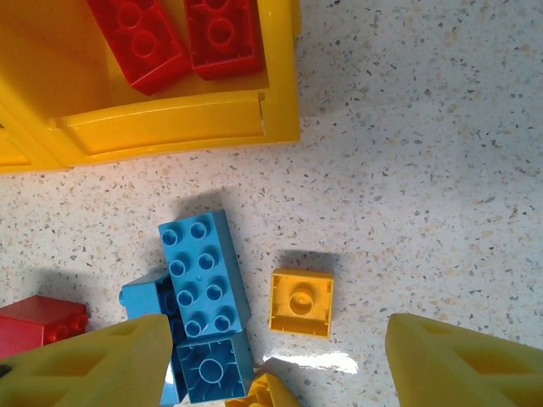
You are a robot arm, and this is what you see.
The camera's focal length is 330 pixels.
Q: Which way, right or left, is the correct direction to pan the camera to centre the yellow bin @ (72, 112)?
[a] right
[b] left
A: [b]
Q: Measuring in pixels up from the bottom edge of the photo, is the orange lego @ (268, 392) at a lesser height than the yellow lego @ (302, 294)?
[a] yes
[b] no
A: [a]
